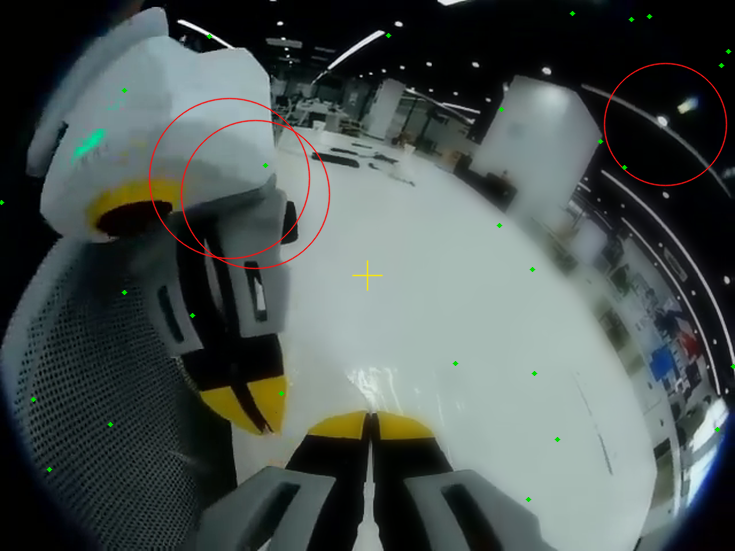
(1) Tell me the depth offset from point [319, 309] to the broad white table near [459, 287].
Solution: Something like 5.4 inches.
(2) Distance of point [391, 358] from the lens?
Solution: It's about 10.1 inches away.
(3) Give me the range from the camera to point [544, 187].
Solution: Roughly 71.8 inches.
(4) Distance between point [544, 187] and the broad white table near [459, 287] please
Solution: About 95.0 inches apart.
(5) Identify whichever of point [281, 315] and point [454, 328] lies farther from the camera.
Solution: That's point [454, 328].
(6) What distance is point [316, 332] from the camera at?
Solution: Somewhere near 9.8 inches.
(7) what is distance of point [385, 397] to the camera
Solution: Roughly 8.7 inches from the viewpoint.
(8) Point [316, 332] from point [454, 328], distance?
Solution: Roughly 7.6 inches in a straight line.
